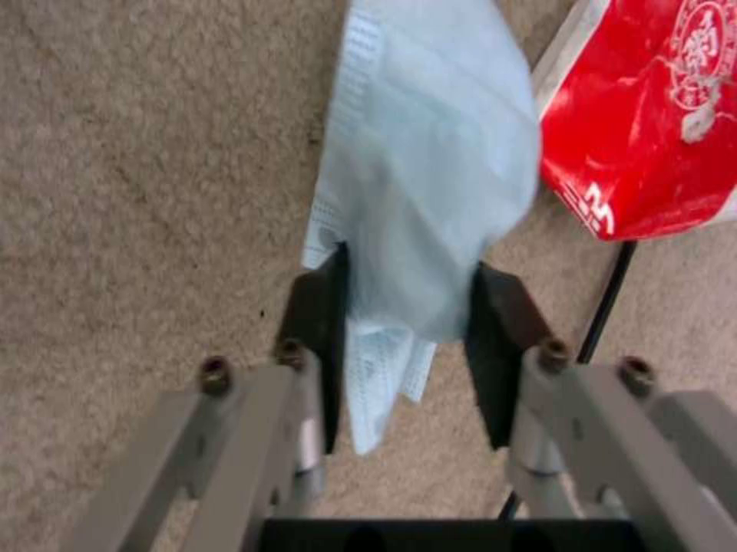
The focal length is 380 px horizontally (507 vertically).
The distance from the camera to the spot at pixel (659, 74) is 163 millimetres.
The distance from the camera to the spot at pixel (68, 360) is 107 millimetres.
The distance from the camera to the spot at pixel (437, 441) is 178 millimetres.
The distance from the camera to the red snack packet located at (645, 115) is 165 millimetres.
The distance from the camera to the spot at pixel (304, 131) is 124 millimetres.
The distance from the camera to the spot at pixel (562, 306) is 199 millimetres.
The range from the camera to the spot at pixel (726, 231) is 264 millimetres.
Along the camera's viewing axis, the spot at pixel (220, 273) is 121 millimetres out.
